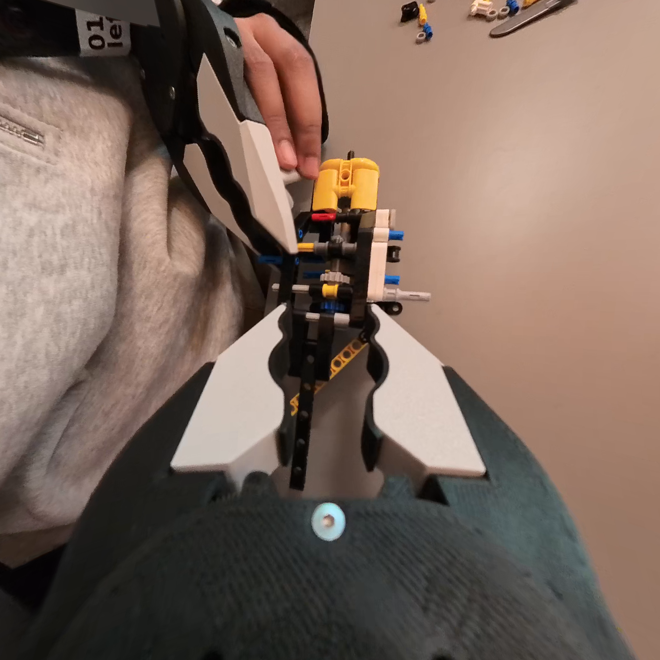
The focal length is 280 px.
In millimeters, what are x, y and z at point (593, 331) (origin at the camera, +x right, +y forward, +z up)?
(156, 164, -1)

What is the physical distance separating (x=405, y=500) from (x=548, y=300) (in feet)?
0.591

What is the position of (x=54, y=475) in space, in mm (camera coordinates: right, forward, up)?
(-171, 172, -91)

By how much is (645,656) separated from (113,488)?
0.238 m

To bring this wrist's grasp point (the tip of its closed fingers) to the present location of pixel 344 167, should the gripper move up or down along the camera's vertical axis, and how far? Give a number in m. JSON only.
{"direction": "up", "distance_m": 0.086}

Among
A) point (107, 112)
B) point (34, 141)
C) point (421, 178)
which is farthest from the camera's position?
point (421, 178)

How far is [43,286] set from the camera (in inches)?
5.14

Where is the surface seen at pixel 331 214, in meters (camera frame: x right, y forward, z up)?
(0.001, 0.164, 0.068)

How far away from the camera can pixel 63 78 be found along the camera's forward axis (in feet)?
0.490

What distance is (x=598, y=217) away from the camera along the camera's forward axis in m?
0.177

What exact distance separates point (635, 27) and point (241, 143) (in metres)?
0.295

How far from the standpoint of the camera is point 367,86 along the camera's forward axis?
24.9 cm

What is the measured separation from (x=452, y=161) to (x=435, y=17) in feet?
0.499

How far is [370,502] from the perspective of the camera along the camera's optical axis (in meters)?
0.054

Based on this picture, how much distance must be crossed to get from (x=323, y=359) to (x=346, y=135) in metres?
0.210

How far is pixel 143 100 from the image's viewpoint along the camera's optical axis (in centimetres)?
18.9

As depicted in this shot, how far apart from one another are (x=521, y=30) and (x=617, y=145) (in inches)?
5.04

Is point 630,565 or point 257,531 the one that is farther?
point 630,565

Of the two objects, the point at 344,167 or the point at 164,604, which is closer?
the point at 164,604

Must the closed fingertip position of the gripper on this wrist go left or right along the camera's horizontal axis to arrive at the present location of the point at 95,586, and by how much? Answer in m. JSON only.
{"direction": "left", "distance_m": 0.038}

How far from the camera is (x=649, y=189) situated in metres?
0.173

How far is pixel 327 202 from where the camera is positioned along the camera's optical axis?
0.554ft

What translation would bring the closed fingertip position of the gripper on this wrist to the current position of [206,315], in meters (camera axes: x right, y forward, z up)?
(-0.098, 0.067, -0.003)

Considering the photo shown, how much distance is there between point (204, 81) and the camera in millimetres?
142

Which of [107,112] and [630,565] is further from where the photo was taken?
[107,112]

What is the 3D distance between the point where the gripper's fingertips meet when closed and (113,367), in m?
0.145

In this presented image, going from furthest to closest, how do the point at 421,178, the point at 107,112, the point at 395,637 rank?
the point at 421,178
the point at 107,112
the point at 395,637
